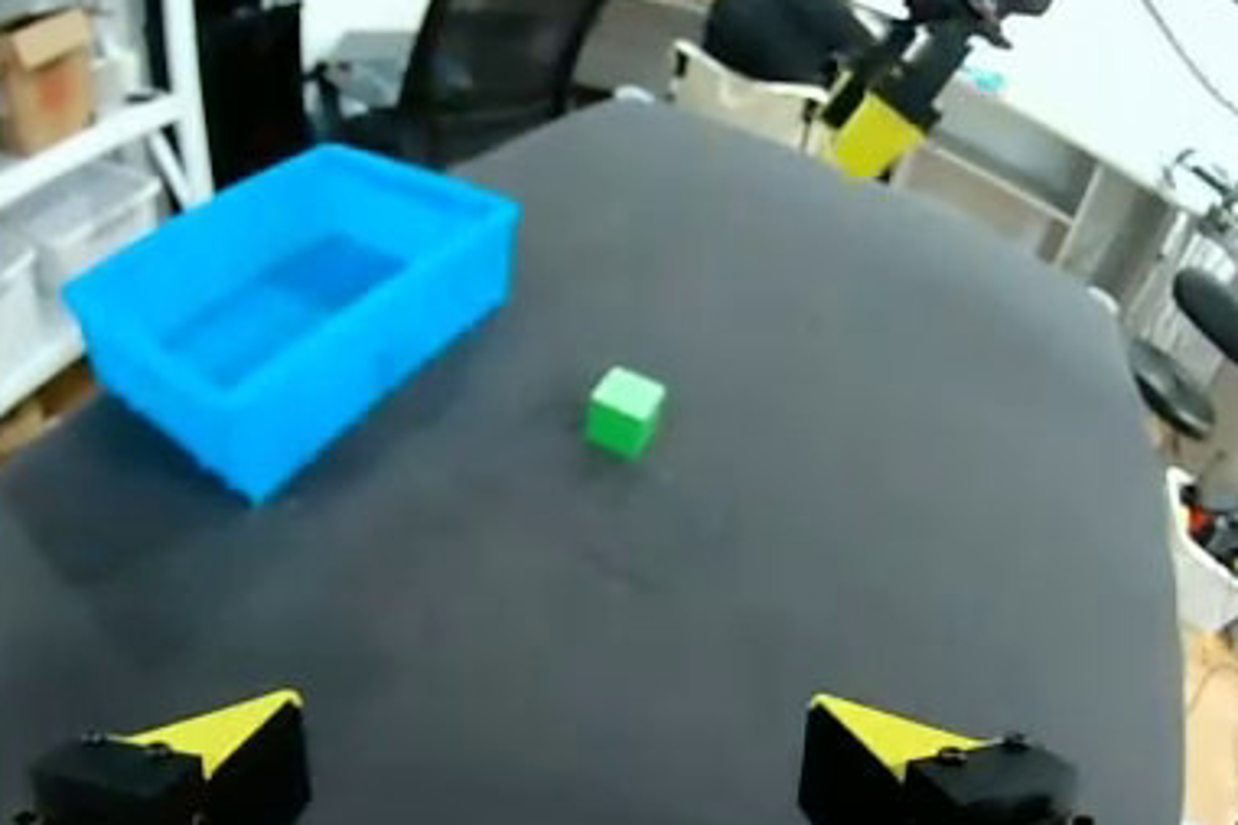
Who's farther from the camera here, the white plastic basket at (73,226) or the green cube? That would be the white plastic basket.
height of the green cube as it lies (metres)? Its top is 0.029 m up.
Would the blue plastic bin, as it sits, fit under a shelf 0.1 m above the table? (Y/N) Y
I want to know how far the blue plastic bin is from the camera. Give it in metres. 0.399 m.
